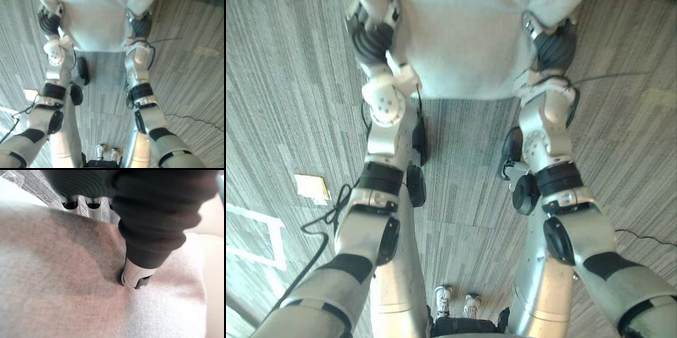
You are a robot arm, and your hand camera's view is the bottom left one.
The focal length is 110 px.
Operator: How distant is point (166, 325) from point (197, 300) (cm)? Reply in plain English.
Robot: I get 5.7 centimeters.
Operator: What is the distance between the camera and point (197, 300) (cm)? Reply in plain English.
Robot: The depth is 12.8 centimeters.
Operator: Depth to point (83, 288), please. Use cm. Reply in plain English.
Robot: 8.8 centimeters.
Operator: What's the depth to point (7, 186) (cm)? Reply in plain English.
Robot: Approximately 7.6 centimeters.
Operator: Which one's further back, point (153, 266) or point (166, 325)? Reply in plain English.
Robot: Point (166, 325).
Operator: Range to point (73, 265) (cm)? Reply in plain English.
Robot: It's about 8.8 centimeters away.
